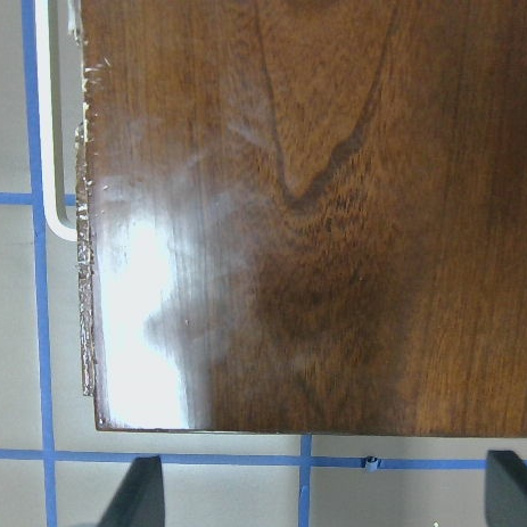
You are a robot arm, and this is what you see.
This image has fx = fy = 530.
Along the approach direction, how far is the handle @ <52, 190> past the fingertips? 15.1 centimeters
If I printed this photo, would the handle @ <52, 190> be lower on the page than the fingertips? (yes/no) no
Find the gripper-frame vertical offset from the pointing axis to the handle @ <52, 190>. 8.9 centimeters up
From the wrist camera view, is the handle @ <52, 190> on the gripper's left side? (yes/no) yes
